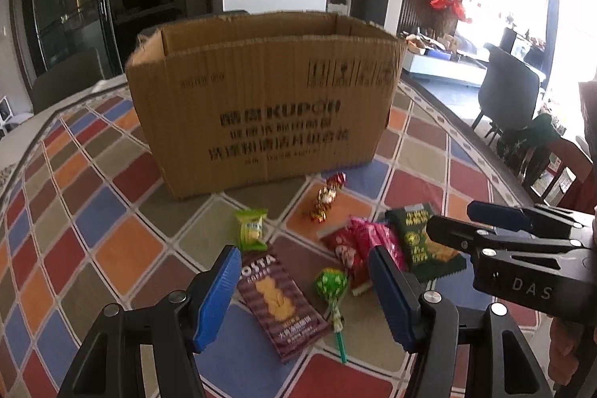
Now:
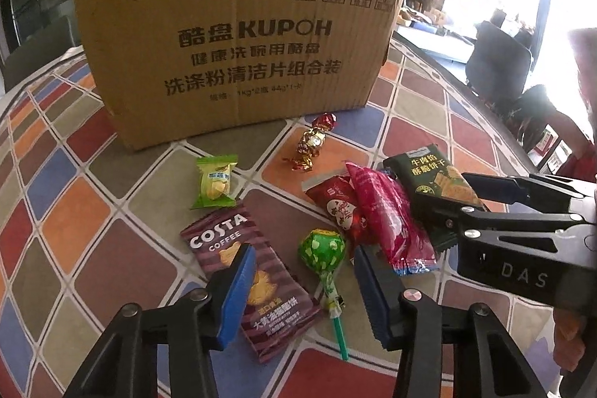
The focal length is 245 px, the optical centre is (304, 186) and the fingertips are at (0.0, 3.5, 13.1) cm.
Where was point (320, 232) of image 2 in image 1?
[328, 270]
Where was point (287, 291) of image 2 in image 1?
[303, 311]
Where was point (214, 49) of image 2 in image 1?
[247, 127]
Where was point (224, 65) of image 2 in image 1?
[256, 138]
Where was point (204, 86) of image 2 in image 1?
[240, 154]
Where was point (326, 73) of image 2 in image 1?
[337, 140]
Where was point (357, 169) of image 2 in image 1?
[359, 223]
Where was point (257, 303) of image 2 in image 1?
[282, 319]
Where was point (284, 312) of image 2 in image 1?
[301, 326]
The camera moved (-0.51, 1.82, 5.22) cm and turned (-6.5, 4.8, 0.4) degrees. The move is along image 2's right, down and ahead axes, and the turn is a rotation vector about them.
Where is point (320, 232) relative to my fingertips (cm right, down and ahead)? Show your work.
Same point in image 1: (328, 270)
Lens distortion: too large to triangulate
Estimated depth ≈ 13.1 cm
Right of the camera = (x - centre x) × depth / focal length = (320 - 304) × 13.1 / 245 = 0.9 cm
Down from the camera = (y - centre y) × depth / focal length = (232 - 186) × 13.1 / 245 = 2.5 cm
From the fingertips = (right, down, depth) - fingertips = (0.9, 2.5, 13.1) - (0.0, 3.5, 13.1) = (0.9, -1.0, 0.0) cm
Would the fingertips close on that exact spot? yes
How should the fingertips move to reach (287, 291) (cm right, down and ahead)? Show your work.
Same point in image 1: (303, 311)
Lens distortion: too large to triangulate
Estimated depth ≈ 12.3 cm
Right of the camera ≈ -0.9 cm
Down from the camera ≈ 5.7 cm
From the fingertips = (right, down, depth) - fingertips = (-0.9, 5.7, 12.3) - (0.0, 3.5, 13.1) = (-0.9, 2.2, -0.8) cm
Would the fingertips close on that exact spot? no
